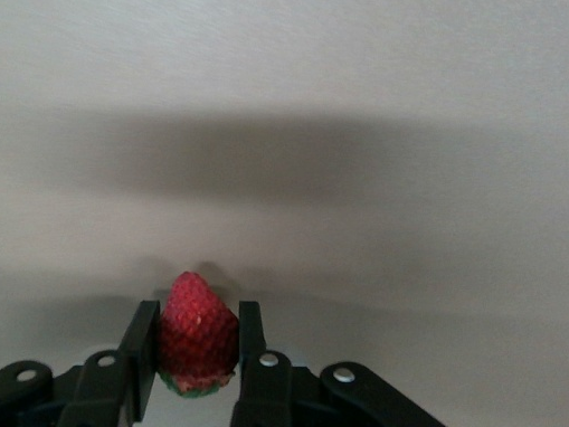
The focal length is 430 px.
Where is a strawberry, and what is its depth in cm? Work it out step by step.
Position in the image: (198, 342)
Edges: (196, 273), (196, 397)
Size in pixels = 397 − 273 = 124 px
Actual size ≈ 3.9 cm
Distance from the camera = focal length × actual size / size in pixels = 430 × 3.9 / 124 = 13.5 cm
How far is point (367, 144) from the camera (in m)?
0.152
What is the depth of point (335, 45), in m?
0.145
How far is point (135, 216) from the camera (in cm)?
15.9
